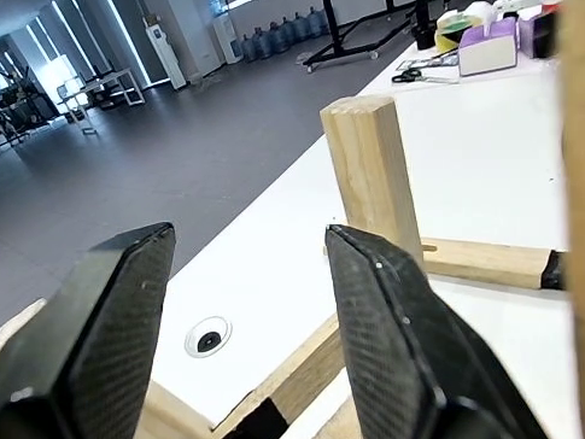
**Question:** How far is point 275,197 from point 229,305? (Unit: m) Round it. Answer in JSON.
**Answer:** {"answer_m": 0.24}

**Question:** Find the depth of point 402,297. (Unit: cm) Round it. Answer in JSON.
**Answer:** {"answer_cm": 7}

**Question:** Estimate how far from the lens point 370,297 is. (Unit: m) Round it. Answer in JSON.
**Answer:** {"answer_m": 0.07}

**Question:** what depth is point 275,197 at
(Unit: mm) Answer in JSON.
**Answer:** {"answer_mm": 633}

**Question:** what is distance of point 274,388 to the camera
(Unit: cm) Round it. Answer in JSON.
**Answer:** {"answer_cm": 18}

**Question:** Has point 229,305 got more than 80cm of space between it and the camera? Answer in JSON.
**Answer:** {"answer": false}

